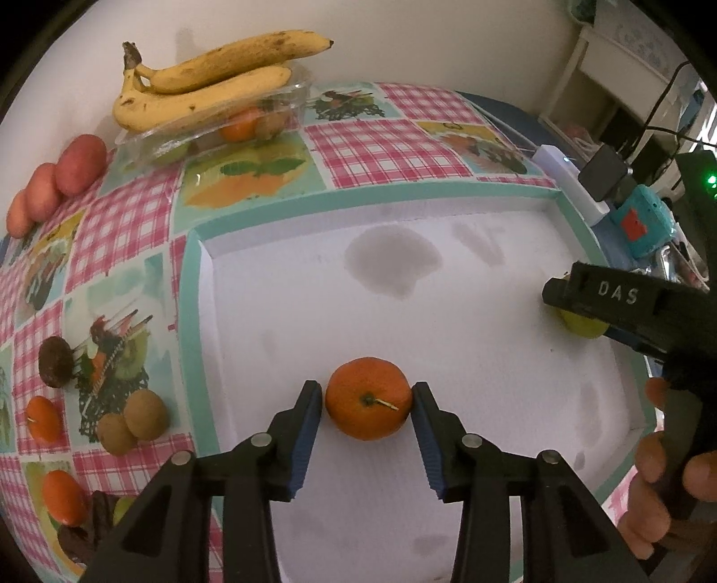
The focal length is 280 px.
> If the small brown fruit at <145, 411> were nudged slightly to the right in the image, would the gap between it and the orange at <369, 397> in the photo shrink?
Yes.
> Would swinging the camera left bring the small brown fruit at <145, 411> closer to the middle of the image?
Yes.
